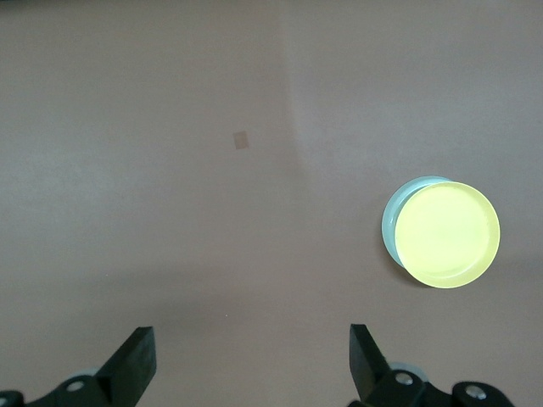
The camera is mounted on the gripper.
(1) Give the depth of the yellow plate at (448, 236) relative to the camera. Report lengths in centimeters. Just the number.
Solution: 56.5
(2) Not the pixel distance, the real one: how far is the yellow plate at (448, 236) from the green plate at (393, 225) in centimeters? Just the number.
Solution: 9.8
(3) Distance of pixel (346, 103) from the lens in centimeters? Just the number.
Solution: 58.8
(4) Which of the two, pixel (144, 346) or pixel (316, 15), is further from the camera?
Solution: pixel (316, 15)
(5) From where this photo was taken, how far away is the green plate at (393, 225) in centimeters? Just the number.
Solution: 56.4
